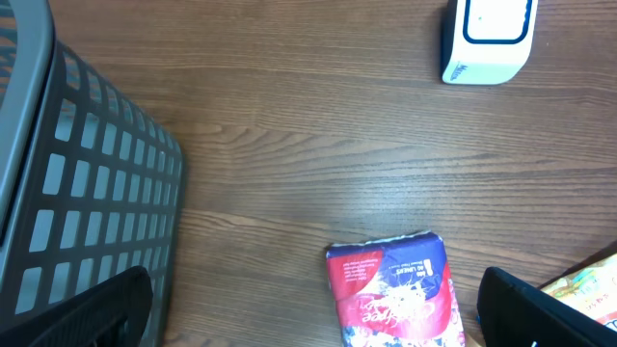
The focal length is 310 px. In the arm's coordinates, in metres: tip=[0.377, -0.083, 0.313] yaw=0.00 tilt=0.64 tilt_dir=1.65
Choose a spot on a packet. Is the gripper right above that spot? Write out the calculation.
Packet: at (388, 274)
Going straight down, the gripper lands at: (322, 243)
Gap right in the image: about 0.074 m
Gap up in the image: about -0.031 m
Image right, in the arm's axes = (cos(yaw), sin(yaw)) = (cos(0.00), sin(0.00)) = (1.000, 0.000)
Image up, in the arm's axes = (-sin(yaw), cos(yaw)) = (0.000, 1.000)
Move = gap right * image right + gap up * image up = 0.074 * (1.000, 0.000) + (-0.031) * (0.000, 1.000) = (0.074, -0.031) m
Goal = tip + move = (0.377, -0.083) + (0.074, -0.031) = (0.451, -0.114) m
Length of the move = sqrt(0.074^2 + (-0.031)^2) = 0.080 m
Lined up (within 0.02 m)? 0.080 >= 0.02, so no
